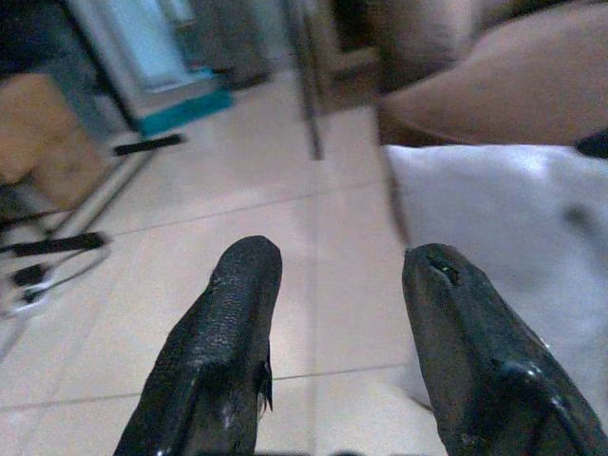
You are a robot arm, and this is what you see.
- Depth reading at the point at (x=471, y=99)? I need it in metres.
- 0.521 m or so.
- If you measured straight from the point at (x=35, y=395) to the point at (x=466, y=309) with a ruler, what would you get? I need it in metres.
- Best guess: 0.995 m.
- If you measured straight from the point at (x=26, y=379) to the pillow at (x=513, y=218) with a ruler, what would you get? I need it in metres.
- Best guess: 0.989 m.
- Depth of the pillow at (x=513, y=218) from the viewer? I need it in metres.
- The camera is 0.400 m from the pillow at (x=513, y=218).
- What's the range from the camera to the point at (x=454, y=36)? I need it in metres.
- Estimated at 0.589 m.
